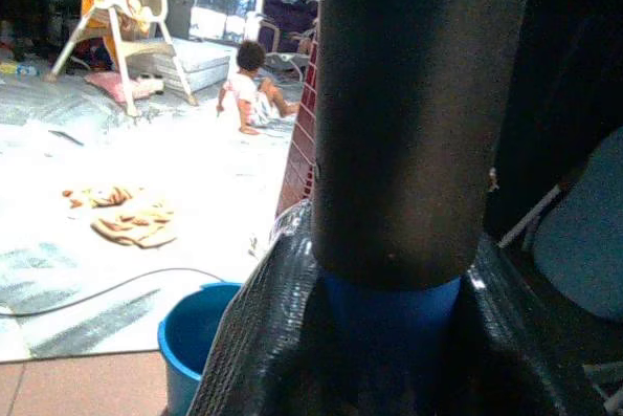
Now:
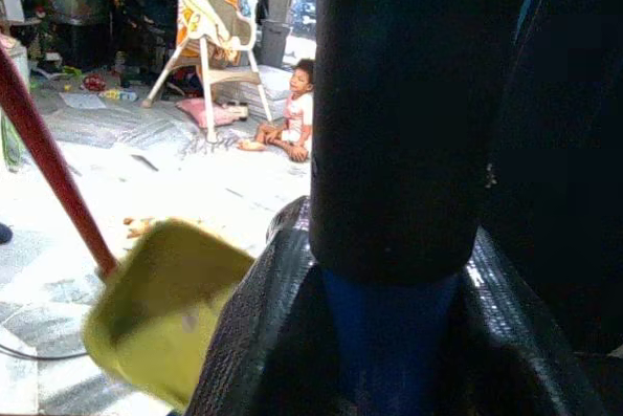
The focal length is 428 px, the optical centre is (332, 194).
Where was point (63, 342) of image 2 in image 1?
[34, 301]
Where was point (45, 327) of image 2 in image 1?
[12, 290]
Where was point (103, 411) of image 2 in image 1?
[92, 349]
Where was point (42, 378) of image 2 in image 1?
[25, 331]
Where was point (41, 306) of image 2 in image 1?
[3, 273]
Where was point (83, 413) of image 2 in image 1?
[74, 352]
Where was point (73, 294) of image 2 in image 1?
[31, 261]
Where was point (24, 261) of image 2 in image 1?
out of view
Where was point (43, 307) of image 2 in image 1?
[5, 274]
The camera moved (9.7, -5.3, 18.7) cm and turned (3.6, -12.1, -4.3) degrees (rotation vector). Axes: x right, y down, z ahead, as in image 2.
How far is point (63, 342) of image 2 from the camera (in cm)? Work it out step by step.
Same point in image 1: (34, 301)
Lens distortion: small
Without the rotation = (34, 301) rotated by (-3.6, 12.1, 4.3) degrees = (142, 299)
Disparity in x = 142 − 63 = 79 px
Pixels from centre = 142 − 332 = -190 px
Depth = (focal length × move right − pixels from centre × move ahead) / disparity = (428 × 9.7 − (-190) × 18.7) / 79 = (4151.6 − (-3553)) / 79 = 7704.6 / 79 = 97.5 cm
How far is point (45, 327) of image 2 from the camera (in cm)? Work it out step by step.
Same point in image 1: (12, 290)
Lens distortion: small
Without the rotation = (12, 290) rotated by (-3.6, 12.1, 4.3) degrees = (126, 287)
Disparity in x = 126 − 45 = 81 px
Pixels from centre = 126 − 332 = -206 px
Depth = (focal length × move right − pixels from centre × move ahead) / disparity = (428 × 9.7 − (-206) × 18.7) / 81 = (4151.6 − (-3852.2)) / 81 = 8003.8 / 81 = 98.8 cm
